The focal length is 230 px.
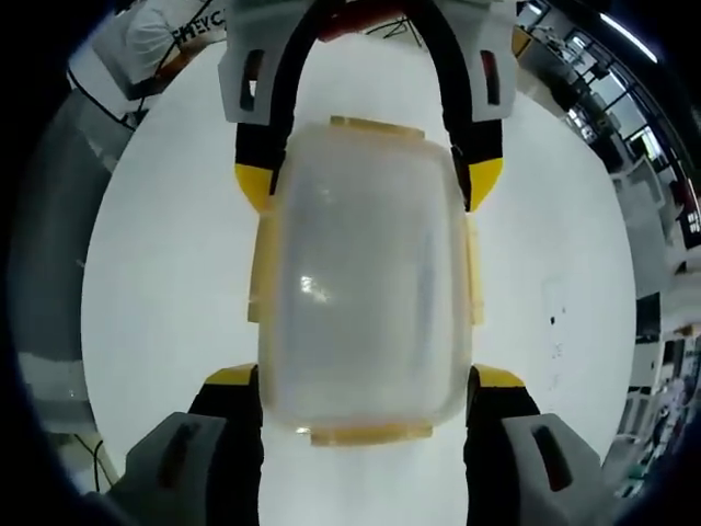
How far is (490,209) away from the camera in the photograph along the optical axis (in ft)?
0.70

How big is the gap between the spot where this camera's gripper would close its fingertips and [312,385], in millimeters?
45

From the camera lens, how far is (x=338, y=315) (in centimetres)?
14.5

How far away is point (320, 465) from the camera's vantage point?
13.9 cm

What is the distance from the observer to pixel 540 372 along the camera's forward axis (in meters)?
0.19

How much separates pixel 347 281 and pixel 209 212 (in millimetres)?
135

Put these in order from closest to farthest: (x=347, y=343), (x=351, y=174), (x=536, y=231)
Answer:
(x=347, y=343) < (x=351, y=174) < (x=536, y=231)

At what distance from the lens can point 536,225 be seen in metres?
0.22

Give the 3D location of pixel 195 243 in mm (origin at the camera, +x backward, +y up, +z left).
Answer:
(-160, 19, 137)

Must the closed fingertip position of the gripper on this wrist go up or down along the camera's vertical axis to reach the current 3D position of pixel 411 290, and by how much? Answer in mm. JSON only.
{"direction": "up", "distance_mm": 39}

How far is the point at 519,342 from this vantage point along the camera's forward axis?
0.19 m

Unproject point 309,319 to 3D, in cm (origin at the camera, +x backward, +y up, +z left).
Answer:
(-14.2, -3.3, 3.1)

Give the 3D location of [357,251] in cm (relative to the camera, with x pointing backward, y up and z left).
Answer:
(-15.5, 1.0, 0.1)

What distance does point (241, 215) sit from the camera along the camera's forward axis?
17.1 cm

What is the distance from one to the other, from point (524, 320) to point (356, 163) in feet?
0.73

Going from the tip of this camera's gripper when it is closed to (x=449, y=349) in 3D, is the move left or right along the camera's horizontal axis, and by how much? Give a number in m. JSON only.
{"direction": "right", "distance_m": 0.053}

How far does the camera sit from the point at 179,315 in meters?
0.15

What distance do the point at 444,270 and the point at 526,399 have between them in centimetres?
11.2

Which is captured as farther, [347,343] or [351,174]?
[351,174]

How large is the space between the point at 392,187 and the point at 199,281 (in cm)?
16.8

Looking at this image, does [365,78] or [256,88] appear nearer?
[256,88]

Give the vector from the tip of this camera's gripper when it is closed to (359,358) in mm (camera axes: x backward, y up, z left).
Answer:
(-12, -3, 10)

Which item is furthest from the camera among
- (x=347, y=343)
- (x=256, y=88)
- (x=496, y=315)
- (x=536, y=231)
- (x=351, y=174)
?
(x=536, y=231)

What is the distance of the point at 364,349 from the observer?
0.14m

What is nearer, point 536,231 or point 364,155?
point 364,155

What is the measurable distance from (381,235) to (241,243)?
10.8 cm

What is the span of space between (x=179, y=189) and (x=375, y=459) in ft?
0.99
